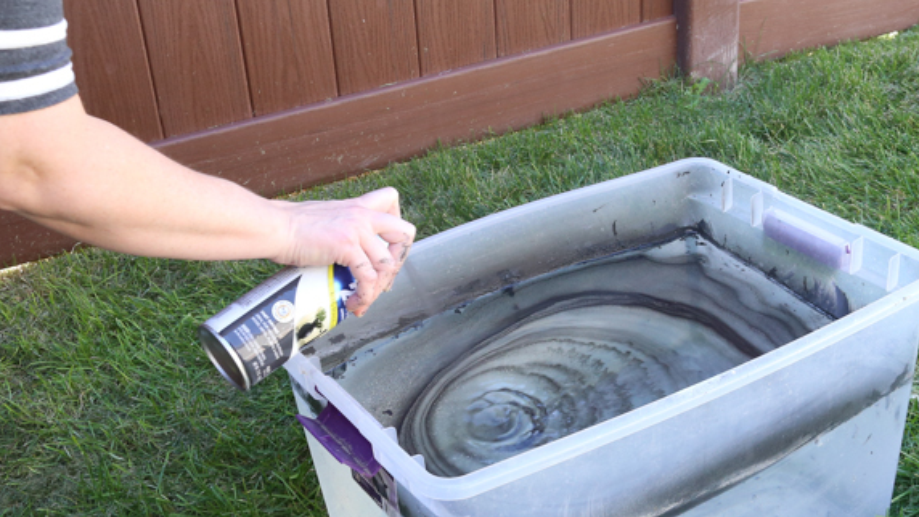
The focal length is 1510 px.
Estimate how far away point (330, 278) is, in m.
1.323
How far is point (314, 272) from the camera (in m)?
1.311
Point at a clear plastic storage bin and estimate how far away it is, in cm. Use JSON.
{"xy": [635, 472], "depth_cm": 129.0}
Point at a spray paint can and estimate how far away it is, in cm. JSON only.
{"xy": [275, 321], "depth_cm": 129.1}
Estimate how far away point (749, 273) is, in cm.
163.7
